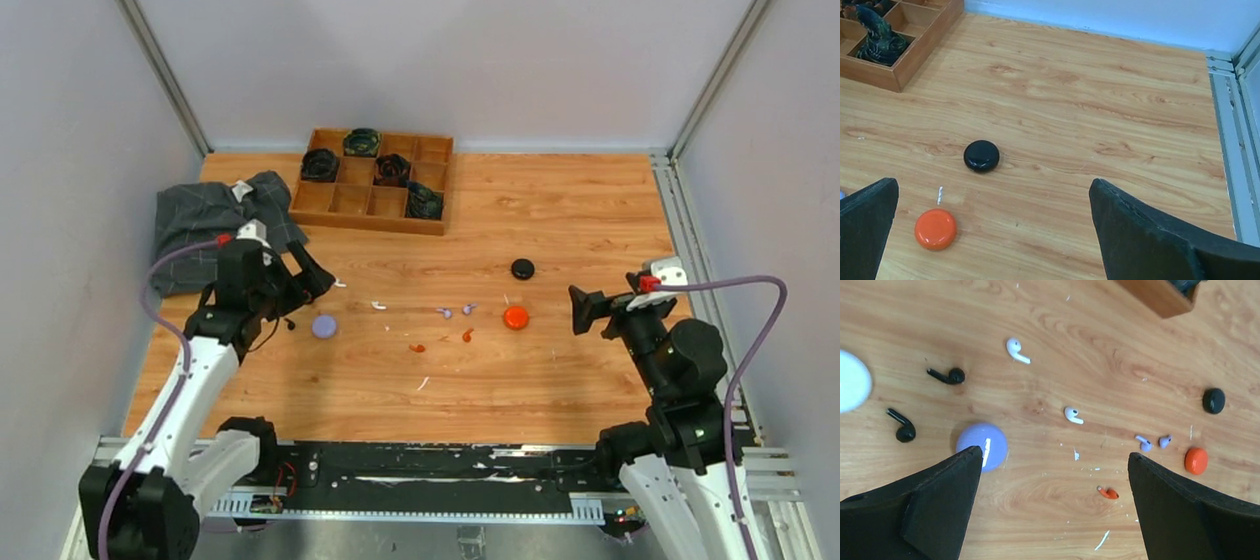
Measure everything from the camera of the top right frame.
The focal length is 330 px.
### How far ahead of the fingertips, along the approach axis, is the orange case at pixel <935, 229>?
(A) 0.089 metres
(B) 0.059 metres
A

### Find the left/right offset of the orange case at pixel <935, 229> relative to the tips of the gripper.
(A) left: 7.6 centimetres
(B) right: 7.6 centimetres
A

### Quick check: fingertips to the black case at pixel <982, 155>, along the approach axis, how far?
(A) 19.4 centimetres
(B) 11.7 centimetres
A

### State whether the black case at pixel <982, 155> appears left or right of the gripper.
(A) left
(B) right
A

